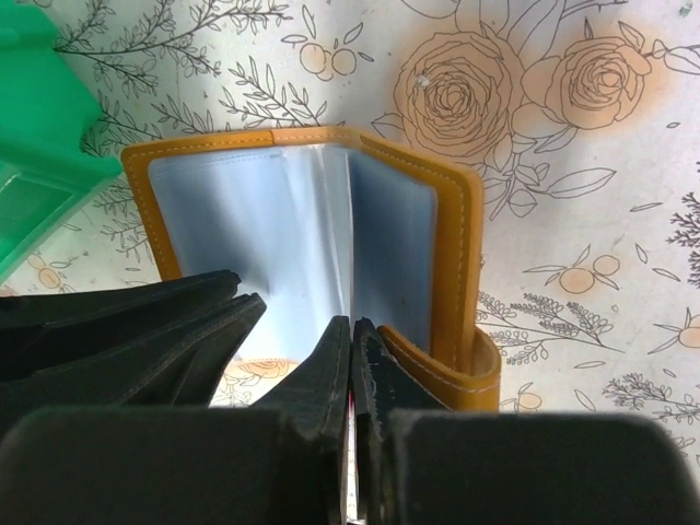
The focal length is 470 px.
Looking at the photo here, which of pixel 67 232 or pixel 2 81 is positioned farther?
pixel 67 232

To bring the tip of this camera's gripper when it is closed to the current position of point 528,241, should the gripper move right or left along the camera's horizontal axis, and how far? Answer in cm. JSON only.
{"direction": "right", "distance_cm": 6.2}

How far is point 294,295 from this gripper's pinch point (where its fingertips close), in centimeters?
5.2

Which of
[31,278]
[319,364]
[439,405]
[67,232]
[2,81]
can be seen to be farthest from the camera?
[31,278]

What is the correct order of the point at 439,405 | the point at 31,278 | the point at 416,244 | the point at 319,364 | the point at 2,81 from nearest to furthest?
the point at 439,405, the point at 319,364, the point at 416,244, the point at 2,81, the point at 31,278

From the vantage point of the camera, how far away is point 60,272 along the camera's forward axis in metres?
0.231

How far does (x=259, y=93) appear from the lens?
16.5 cm

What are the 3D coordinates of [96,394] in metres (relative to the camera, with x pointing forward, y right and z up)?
(0.123, -0.066, -0.035)

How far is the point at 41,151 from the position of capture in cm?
14.2

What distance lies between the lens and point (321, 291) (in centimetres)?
19.0

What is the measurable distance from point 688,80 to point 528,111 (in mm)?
43

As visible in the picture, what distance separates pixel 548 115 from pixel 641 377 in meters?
0.109

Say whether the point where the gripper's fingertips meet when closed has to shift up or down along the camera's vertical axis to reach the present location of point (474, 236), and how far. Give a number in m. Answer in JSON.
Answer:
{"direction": "up", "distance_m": 0.026}

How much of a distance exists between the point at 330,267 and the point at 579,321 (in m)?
0.096

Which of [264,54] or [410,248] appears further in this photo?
[264,54]

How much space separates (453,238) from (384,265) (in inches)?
1.46

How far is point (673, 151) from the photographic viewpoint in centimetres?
14.2

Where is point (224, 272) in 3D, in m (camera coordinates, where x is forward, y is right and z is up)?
(0.190, -0.050, -0.004)

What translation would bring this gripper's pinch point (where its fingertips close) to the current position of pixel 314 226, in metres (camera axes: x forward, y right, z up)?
(0.028, -0.014, 0.033)

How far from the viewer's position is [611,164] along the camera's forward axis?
14.8cm

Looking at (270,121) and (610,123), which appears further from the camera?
(270,121)

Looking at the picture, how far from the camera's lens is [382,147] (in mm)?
140

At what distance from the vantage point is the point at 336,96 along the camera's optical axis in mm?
159

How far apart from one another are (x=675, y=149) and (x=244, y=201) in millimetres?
143

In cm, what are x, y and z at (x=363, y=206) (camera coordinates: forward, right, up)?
(15.1, 0.4, 1.8)

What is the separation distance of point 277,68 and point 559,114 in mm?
92

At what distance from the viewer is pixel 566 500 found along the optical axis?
2.9 cm
